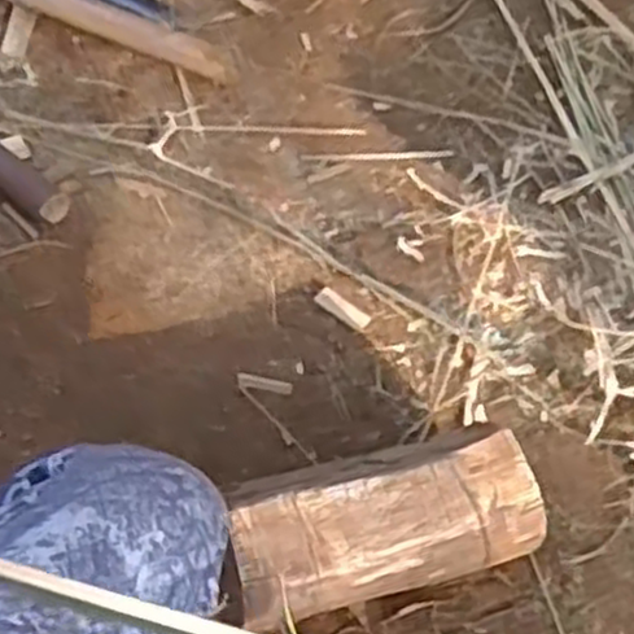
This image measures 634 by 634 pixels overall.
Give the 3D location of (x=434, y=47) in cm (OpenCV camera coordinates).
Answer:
(15.5, -35.7, 141.1)

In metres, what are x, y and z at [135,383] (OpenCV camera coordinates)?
(-0.192, 0.071, 1.054)

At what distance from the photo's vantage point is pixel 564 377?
1.119m

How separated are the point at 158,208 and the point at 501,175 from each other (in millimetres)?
423

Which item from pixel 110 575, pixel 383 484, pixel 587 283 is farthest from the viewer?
pixel 587 283

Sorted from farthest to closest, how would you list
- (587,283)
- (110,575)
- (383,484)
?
(587,283) > (383,484) > (110,575)

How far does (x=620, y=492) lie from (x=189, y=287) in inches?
19.89

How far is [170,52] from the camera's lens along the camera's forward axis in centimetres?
132.1

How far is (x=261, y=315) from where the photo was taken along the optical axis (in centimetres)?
112.1

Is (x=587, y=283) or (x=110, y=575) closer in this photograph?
(x=110, y=575)

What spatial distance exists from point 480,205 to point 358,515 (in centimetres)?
51.3

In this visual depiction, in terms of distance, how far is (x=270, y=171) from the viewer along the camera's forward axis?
1256mm

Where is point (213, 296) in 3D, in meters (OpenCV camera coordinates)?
(-0.116, -0.022, 1.125)

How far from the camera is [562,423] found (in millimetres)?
1086

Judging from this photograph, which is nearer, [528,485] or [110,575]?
[110,575]

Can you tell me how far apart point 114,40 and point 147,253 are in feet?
1.157

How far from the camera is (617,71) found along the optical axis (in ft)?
4.627

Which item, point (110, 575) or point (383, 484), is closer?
point (110, 575)

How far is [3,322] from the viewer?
105.3 centimetres

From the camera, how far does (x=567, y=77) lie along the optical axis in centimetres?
138.7

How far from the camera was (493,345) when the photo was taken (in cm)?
113.6

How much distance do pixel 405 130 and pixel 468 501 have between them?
0.579m

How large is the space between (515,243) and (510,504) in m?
0.413
